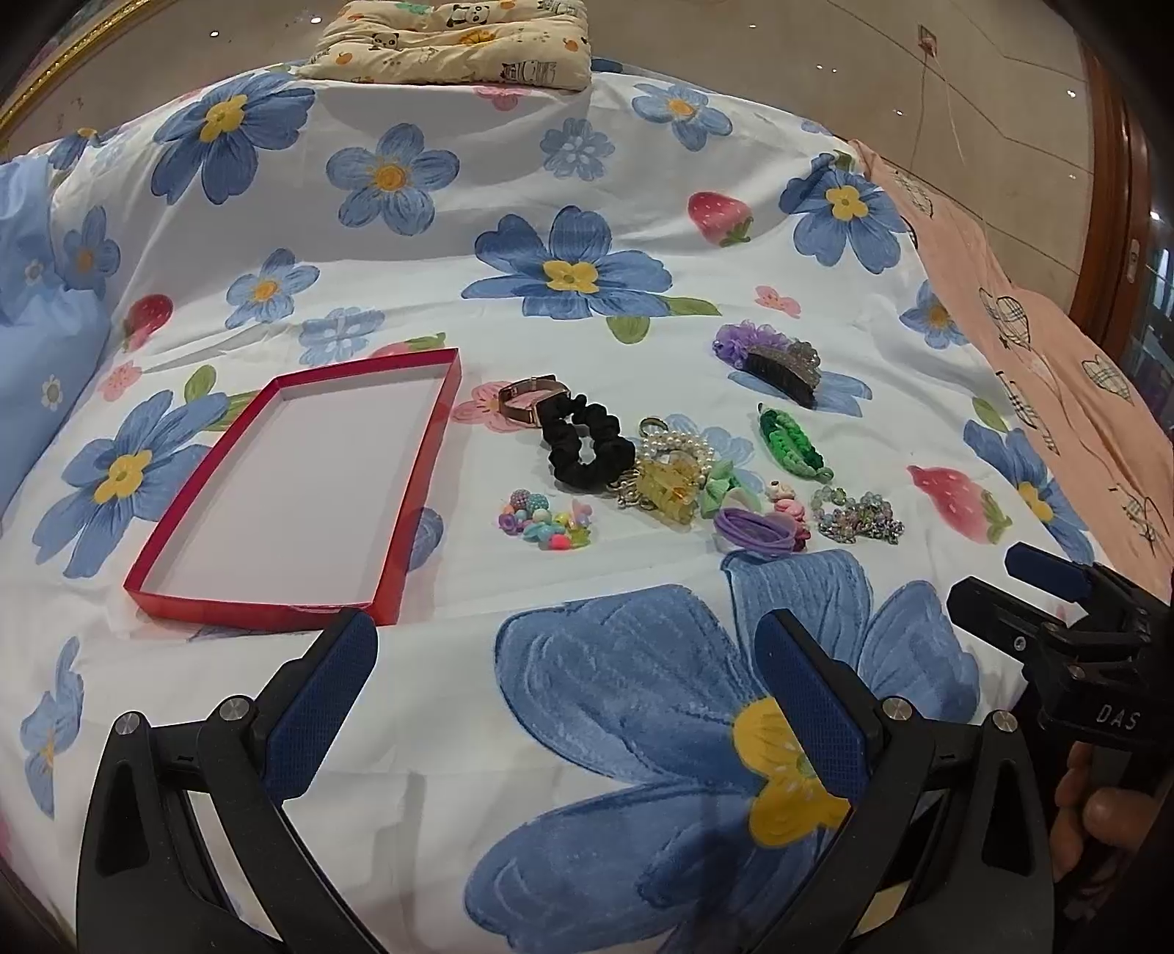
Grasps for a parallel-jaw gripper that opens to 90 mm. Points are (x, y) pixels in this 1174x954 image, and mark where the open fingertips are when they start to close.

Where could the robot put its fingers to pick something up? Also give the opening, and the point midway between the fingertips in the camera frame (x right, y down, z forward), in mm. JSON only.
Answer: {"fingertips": [[627, 478], [710, 506]], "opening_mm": 56, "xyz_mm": [64, 5, 279]}

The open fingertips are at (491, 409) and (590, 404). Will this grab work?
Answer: No

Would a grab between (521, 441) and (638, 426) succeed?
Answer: Yes

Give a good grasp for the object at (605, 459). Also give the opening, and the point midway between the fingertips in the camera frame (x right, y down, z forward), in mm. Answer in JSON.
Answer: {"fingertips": [[528, 428], [645, 453]], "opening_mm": 90, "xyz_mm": [13, -31, 323]}

